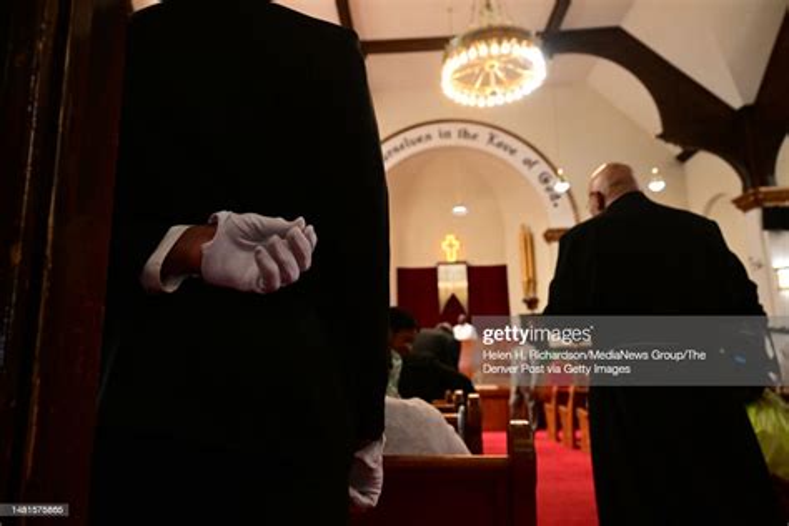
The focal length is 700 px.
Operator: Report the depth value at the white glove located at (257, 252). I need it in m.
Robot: 0.822 m
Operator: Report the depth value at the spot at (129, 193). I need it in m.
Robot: 0.852 m
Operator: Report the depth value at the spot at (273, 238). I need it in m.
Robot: 0.826 m
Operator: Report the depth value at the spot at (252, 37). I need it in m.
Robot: 0.879 m
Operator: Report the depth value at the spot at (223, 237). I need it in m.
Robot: 0.819 m
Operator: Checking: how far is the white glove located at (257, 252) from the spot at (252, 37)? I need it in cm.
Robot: 27.8 cm
